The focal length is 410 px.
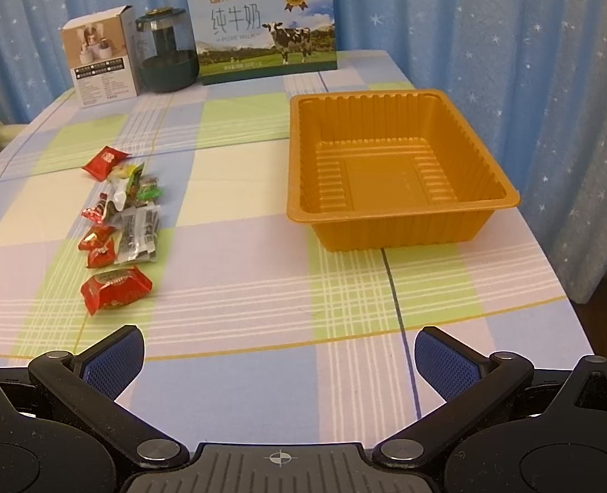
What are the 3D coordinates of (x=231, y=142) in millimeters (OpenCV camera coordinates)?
(-104, -151, 590)

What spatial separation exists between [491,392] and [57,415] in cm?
8.8

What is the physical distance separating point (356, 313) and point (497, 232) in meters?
0.185

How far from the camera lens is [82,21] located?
0.661 m

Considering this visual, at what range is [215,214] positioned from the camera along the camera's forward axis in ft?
1.532

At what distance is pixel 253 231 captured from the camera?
1.452 ft

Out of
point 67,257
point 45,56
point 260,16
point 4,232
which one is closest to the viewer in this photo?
point 67,257

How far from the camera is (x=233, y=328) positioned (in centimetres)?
35.0

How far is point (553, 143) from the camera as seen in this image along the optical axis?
3.371 ft

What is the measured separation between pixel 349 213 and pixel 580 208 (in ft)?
3.498

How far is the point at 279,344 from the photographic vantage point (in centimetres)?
33.7

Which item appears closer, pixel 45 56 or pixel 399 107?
pixel 399 107

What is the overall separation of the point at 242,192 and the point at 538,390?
1.468 feet

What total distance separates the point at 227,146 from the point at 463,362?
53.1cm

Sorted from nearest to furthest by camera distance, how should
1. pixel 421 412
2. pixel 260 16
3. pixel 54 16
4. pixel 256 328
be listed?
pixel 421 412 < pixel 256 328 < pixel 260 16 < pixel 54 16

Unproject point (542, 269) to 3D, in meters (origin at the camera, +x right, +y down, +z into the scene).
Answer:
(0.239, 0.024, 0.367)

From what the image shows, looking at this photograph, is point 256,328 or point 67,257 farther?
point 67,257

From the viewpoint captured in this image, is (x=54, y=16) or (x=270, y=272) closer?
(x=270, y=272)

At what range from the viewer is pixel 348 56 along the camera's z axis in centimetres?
84.4

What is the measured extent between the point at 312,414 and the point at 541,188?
1158 millimetres

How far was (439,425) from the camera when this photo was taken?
0.066m

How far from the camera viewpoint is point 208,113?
0.665 m

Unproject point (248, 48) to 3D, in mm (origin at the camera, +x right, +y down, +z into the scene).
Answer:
(-102, -380, 737)
